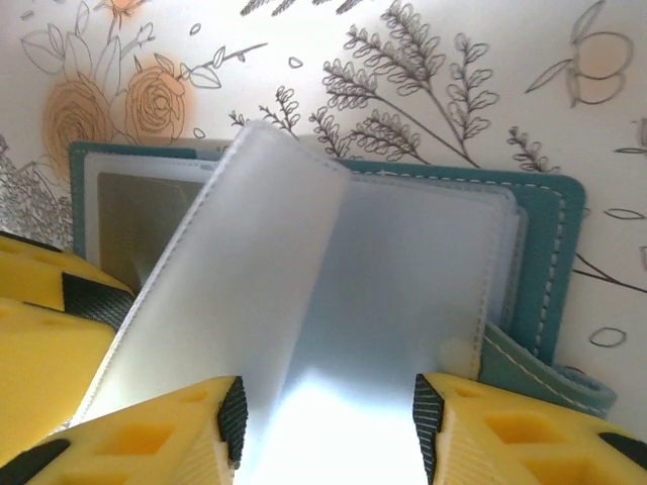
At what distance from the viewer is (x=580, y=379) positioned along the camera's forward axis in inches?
3.39

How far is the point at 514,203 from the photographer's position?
0.279 ft

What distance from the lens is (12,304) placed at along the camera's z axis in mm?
86

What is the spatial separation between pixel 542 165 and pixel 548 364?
0.044m

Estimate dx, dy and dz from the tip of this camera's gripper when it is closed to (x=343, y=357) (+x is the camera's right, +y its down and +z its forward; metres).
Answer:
(0.003, -0.007, 0.004)

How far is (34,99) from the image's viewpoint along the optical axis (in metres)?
0.152

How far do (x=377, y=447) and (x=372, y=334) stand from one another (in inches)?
1.17

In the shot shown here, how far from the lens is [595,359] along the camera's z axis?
85 millimetres

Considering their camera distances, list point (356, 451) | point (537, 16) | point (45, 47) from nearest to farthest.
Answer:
point (537, 16), point (356, 451), point (45, 47)

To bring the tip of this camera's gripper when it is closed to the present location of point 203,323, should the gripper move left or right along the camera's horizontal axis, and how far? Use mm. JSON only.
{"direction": "left", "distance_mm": 32}

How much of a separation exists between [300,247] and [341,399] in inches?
1.57

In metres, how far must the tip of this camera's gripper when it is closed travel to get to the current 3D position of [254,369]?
0.021

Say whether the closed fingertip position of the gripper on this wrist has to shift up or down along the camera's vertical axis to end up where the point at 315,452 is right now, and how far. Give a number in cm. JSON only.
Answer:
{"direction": "down", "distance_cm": 2.0}

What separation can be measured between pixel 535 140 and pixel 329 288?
5.7 centimetres

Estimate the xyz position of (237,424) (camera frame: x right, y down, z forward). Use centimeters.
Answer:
(-2.0, 4.0, 8.6)

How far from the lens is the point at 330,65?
10.0cm

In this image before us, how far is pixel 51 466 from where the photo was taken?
56 millimetres

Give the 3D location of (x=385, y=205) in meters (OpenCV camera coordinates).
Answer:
(0.014, -0.009, 0.093)

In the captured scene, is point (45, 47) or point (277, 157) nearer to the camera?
point (277, 157)

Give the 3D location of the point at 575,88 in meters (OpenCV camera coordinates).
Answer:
(0.051, -0.031, 0.079)

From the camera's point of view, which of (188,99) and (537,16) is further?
(188,99)

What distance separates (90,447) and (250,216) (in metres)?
0.054

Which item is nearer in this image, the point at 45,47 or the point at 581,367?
the point at 581,367

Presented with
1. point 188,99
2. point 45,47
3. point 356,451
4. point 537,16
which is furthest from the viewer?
point 45,47

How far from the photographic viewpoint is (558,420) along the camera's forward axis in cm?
6.6

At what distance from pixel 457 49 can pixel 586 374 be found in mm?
78

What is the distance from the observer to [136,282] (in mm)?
130
